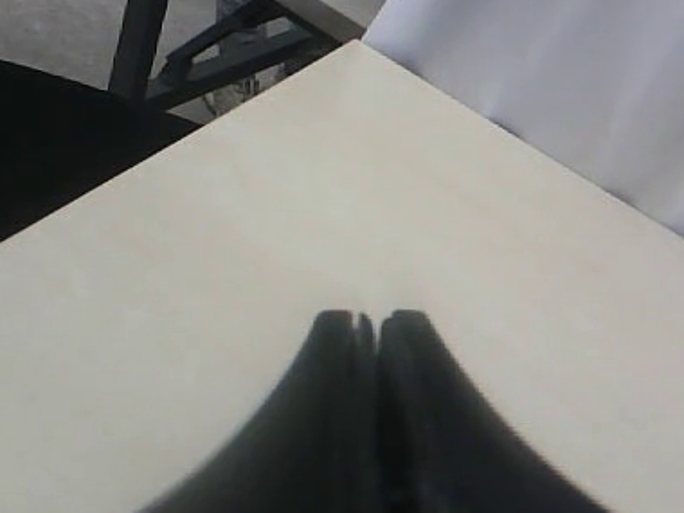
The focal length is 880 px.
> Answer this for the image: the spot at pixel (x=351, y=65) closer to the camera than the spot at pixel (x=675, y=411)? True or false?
False
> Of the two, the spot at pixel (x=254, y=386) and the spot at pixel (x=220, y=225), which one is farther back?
The spot at pixel (x=220, y=225)
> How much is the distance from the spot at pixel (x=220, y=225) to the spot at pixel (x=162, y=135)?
14.8cm
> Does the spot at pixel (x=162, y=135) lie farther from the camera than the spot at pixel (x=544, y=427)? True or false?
True
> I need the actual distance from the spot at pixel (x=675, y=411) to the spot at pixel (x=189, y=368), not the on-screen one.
28.1cm
